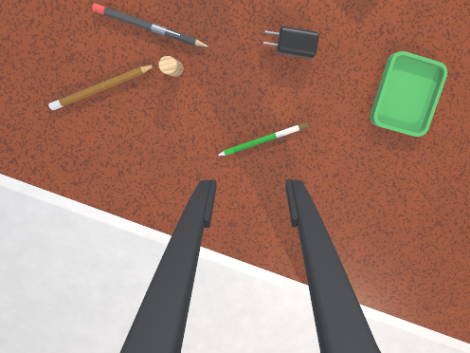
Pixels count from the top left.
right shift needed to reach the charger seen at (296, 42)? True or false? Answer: True
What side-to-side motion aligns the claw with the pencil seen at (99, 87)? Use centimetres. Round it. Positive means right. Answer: -18
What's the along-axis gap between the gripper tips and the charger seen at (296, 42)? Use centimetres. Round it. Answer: 27
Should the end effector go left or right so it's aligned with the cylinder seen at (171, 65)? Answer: left
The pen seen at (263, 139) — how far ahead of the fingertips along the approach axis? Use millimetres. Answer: 241
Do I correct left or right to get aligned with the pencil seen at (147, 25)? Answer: left
